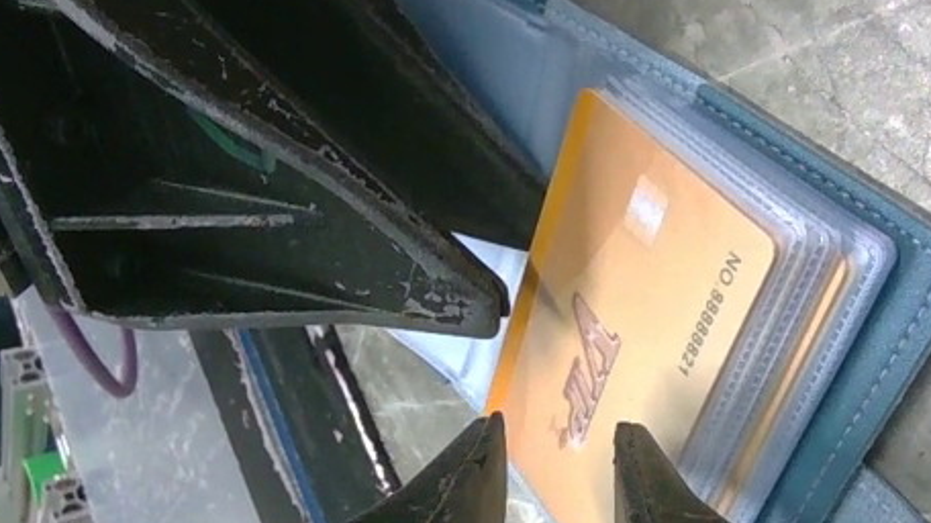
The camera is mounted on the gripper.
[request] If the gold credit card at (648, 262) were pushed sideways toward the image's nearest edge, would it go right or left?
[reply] right
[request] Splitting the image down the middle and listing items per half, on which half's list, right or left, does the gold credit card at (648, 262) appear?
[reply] right
